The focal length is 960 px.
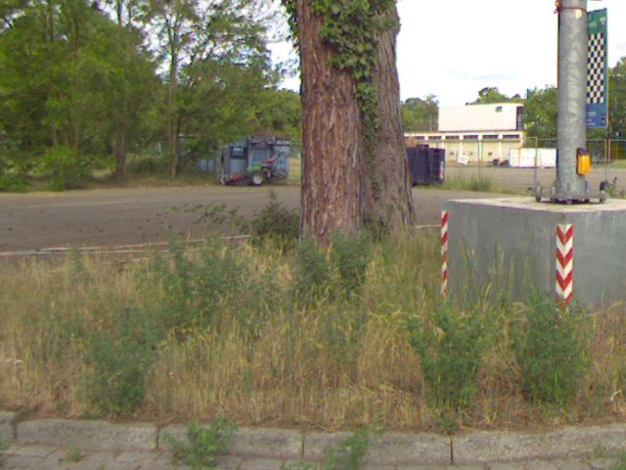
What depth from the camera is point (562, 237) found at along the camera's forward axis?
20.6 feet

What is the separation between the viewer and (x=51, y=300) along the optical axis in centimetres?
759

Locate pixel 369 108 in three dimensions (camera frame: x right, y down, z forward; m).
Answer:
(0.64, -1.35, 10.66)

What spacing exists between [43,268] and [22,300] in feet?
5.12

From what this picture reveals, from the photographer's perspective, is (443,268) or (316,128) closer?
(443,268)

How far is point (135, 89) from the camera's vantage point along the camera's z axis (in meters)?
31.3

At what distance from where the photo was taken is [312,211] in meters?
9.59

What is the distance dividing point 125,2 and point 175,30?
218 cm

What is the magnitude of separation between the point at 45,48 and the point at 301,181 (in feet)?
76.6

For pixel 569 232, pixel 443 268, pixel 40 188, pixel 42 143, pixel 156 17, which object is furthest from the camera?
pixel 156 17

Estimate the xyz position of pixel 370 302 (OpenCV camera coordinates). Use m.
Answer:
(0.44, 0.48, 7.33)

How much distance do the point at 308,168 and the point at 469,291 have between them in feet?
10.6

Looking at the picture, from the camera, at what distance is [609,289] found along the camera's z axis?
6.53m

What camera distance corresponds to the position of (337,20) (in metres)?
9.24

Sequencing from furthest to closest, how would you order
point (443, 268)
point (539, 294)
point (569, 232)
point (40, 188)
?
point (40, 188), point (443, 268), point (569, 232), point (539, 294)

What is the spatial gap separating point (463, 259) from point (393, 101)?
4.59 m

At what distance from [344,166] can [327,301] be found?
8.41 ft

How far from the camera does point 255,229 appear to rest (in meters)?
11.1

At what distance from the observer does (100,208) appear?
19682 mm

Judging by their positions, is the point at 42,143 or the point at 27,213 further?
the point at 42,143

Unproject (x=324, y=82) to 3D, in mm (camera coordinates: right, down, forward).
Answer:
(115, -1441, 9398)

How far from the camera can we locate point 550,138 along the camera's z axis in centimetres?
707
